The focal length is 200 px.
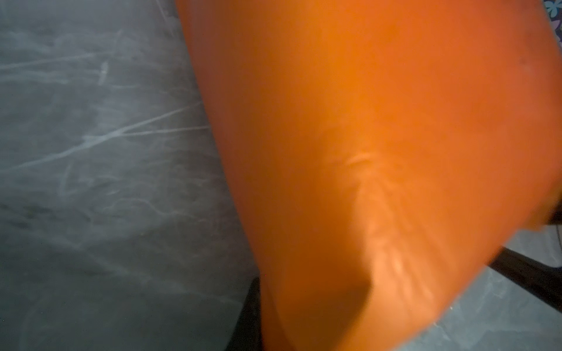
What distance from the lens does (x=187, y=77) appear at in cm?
10.5

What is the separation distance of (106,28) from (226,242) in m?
0.114

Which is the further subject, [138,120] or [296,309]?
[138,120]

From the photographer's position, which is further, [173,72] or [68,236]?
[173,72]

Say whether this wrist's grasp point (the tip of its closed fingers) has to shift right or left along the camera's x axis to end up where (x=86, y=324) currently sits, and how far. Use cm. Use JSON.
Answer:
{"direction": "left", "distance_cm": 7.0}

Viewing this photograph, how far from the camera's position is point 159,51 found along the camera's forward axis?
0.102 m

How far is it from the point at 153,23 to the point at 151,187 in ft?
0.269

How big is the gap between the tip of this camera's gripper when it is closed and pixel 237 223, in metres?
0.034

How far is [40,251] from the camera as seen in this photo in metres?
0.074

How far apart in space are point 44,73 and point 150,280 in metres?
0.095

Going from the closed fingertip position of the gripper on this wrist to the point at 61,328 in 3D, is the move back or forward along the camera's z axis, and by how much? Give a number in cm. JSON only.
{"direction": "back", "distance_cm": 2.1}

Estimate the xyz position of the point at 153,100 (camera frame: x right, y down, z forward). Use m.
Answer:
(-0.058, -0.036, 0.097)

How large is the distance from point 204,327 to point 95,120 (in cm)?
10.0

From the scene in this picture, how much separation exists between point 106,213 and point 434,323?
0.692ft

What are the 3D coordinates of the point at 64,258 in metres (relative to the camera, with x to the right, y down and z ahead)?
(-0.080, 0.029, 0.076)

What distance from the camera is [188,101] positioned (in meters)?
0.103

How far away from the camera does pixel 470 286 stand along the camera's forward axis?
15.9cm

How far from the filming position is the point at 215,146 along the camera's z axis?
104mm

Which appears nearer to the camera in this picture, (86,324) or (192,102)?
(86,324)

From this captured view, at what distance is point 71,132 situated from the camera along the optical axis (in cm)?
8.4

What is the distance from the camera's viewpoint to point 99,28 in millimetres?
94

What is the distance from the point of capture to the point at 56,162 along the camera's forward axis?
0.080 m

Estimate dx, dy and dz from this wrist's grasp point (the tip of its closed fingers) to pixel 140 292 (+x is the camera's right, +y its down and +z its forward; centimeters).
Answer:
(-5.4, -0.6, -1.1)

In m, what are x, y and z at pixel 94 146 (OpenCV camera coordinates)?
(-0.077, -0.013, 0.086)

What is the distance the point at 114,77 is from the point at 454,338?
265 millimetres
